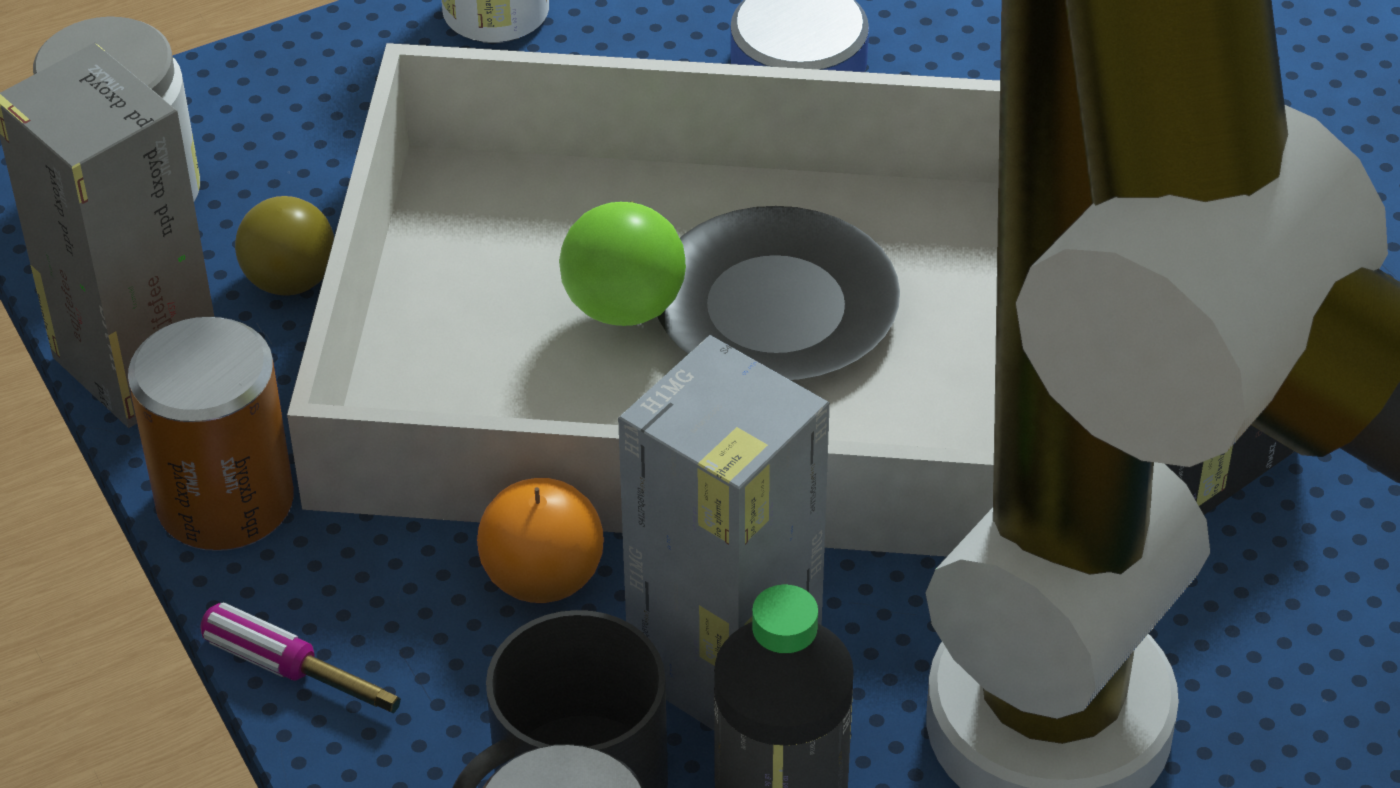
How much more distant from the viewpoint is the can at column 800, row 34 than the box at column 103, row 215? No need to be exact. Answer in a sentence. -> The depth of the can at column 800, row 34 minus the depth of the box at column 103, row 215 comes out to 0.3 metres.
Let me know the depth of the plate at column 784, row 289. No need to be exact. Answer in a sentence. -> The estimated depth of the plate at column 784, row 289 from the camera is 1.7 metres.
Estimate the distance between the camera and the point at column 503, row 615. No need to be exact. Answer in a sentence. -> The range from the camera to the point at column 503, row 615 is 1.5 metres.
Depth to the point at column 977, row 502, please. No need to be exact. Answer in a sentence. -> The distance between the lens and the point at column 977, row 502 is 1.5 metres.
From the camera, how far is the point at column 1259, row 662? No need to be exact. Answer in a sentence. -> The camera's distance to the point at column 1259, row 662 comes out to 1.5 metres.
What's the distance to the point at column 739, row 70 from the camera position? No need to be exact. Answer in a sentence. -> The distance from the camera to the point at column 739, row 70 is 1.7 metres.
